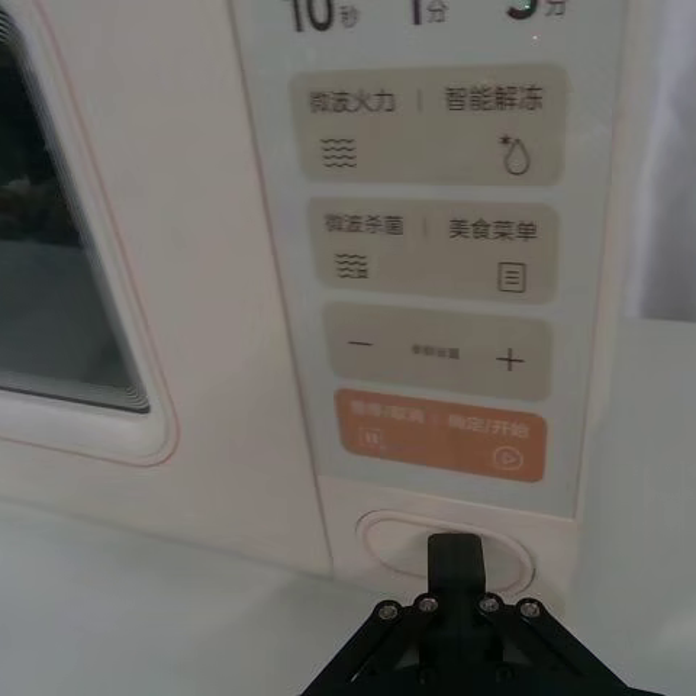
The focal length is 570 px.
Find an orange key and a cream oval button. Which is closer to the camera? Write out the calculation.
Orange key: at (440, 434), depth ≈ 15.5 cm
Cream oval button: at (390, 540), depth ≈ 18.2 cm
Compare the depths: 15.5 < 18.2
Answer: orange key
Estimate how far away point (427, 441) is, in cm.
15.7
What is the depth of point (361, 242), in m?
0.13
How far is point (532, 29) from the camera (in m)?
0.10
